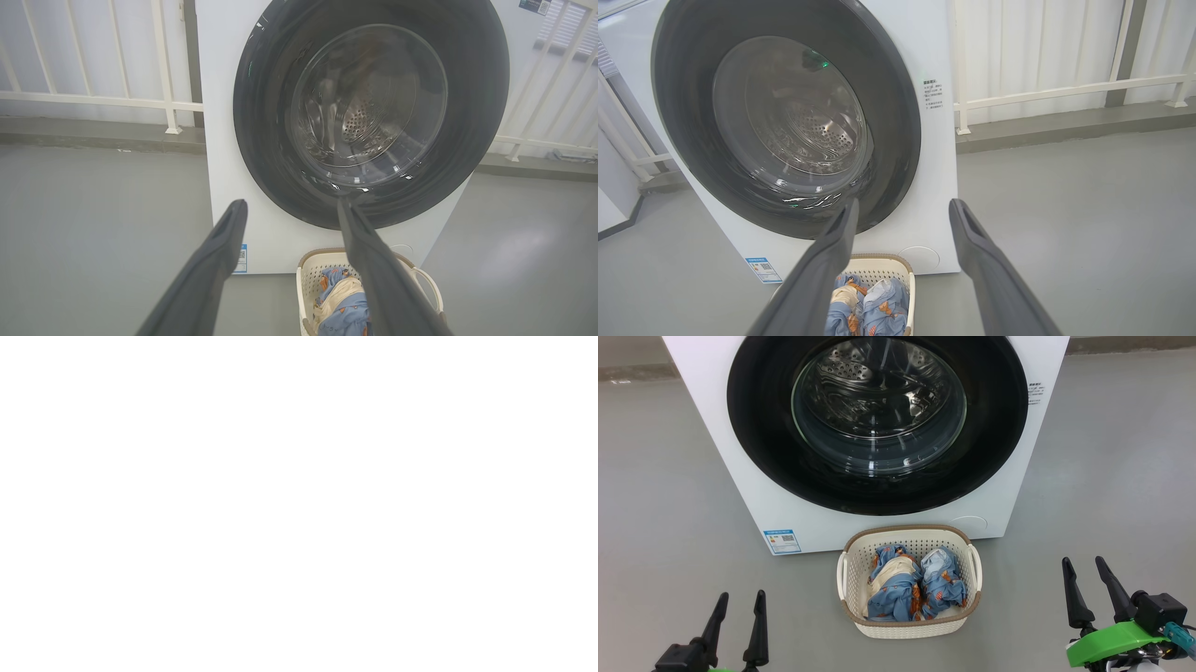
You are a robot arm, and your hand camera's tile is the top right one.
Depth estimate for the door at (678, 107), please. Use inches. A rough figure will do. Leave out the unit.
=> 16
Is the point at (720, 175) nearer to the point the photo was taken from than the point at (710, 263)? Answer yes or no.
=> Yes.
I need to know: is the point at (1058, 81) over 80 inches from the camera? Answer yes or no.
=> No.
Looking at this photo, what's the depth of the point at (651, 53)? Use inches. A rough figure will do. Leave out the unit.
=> 14
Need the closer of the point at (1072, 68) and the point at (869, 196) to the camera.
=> point at (869, 196)
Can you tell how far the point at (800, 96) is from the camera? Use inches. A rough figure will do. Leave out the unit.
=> 17
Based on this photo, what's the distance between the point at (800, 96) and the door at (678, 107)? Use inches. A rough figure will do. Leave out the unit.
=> 9
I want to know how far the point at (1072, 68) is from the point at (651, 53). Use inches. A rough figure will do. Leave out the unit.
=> 64
